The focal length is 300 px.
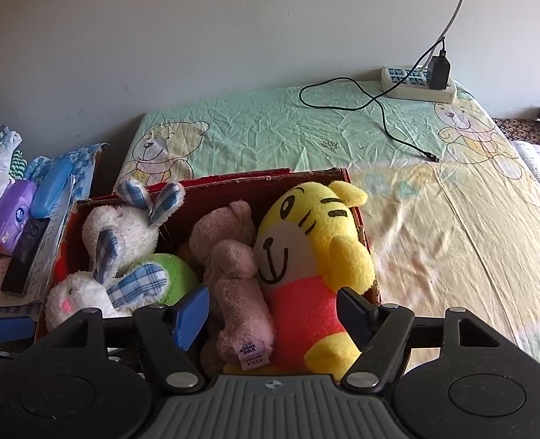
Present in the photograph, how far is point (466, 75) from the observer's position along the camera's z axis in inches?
23.59

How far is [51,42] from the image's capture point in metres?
0.453

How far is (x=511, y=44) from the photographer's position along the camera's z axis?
50.7cm

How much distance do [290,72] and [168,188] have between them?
1.516 feet

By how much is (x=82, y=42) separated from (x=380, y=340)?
2.339 feet

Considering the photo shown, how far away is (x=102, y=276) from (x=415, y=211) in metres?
0.383

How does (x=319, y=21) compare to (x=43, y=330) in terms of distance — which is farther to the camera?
(x=319, y=21)

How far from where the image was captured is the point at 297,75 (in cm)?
60.8

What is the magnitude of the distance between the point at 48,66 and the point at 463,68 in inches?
39.02

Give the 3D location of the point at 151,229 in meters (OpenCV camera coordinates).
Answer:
(-0.112, 0.010, 0.275)

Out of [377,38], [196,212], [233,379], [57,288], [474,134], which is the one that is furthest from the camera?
[377,38]

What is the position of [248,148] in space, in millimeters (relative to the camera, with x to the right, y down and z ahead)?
(-37, -121, 510)

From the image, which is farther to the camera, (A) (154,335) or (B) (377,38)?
(B) (377,38)

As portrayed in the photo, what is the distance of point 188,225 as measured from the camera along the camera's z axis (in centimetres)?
31.1

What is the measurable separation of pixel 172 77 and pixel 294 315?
0.574m

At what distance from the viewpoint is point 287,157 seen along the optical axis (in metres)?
0.485

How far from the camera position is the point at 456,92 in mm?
523

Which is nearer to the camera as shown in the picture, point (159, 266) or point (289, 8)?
point (159, 266)

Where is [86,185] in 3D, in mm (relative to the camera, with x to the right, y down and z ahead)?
(-363, -67, 527)

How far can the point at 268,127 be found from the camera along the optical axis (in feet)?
1.768

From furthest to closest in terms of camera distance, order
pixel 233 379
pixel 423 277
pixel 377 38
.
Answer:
pixel 377 38
pixel 423 277
pixel 233 379

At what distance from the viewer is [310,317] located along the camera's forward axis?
0.661 ft

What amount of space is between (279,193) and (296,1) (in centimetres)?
43.8
